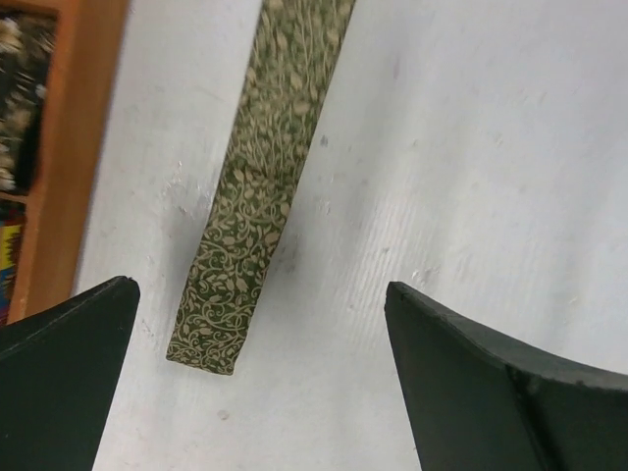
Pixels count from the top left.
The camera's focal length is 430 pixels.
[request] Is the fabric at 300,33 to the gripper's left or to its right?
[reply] Right
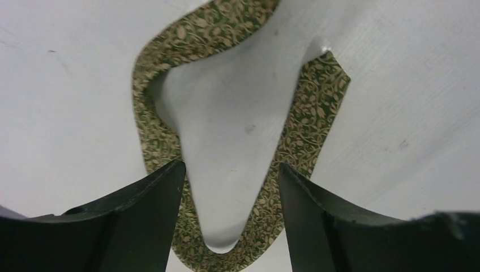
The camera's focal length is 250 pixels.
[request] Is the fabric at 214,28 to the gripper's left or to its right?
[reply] Left
